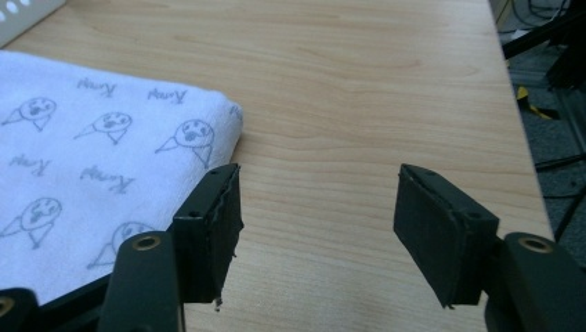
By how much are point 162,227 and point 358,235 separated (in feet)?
0.307

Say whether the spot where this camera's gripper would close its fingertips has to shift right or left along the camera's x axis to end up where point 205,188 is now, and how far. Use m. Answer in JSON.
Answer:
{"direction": "left", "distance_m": 0.033}

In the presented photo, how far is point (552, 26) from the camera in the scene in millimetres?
955

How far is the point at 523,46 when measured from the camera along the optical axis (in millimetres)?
1010

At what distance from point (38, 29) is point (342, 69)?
0.983 feet

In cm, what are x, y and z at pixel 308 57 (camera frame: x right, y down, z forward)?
(1.3, -8.8, 24.3)

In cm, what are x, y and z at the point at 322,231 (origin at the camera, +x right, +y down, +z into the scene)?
(1.6, 3.4, 15.4)

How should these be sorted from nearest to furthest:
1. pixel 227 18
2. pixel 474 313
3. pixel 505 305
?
pixel 505 305, pixel 474 313, pixel 227 18

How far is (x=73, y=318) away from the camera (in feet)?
0.197

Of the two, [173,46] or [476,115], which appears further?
[173,46]

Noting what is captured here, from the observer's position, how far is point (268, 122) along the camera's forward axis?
0.202 m

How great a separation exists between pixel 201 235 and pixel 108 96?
0.519 ft

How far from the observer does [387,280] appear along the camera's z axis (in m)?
0.138

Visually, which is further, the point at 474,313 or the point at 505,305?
the point at 474,313

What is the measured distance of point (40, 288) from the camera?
4.65 inches

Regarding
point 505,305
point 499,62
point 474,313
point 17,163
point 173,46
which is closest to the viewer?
point 505,305

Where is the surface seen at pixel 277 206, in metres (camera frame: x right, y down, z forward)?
(-0.008, 0.022, 0.164)

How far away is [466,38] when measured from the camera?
250mm

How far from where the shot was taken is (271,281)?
14.1 centimetres

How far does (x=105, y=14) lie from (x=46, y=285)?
0.953 feet

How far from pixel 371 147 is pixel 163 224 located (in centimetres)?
12.4

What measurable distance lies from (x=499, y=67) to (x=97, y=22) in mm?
363

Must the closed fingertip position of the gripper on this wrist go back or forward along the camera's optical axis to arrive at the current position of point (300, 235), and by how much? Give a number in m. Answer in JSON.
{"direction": "forward", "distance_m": 0.041}

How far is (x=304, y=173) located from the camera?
0.578 feet

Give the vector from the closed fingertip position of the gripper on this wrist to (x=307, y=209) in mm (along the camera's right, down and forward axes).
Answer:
(-1, 17, 50)

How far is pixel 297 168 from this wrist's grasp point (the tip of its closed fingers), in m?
0.067

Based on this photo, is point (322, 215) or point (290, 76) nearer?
point (322, 215)
